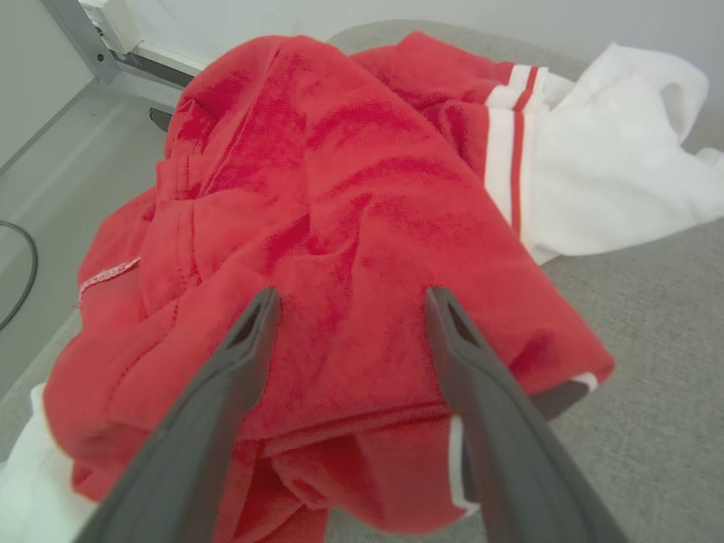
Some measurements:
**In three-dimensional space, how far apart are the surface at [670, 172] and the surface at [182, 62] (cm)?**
66.0 centimeters.

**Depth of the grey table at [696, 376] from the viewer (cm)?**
13.2 centimeters.

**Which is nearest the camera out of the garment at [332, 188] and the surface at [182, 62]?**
The garment at [332, 188].

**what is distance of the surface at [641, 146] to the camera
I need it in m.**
0.127 meters.

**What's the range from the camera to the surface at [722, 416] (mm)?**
125 millimeters.

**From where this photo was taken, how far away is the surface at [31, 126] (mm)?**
556 millimeters.

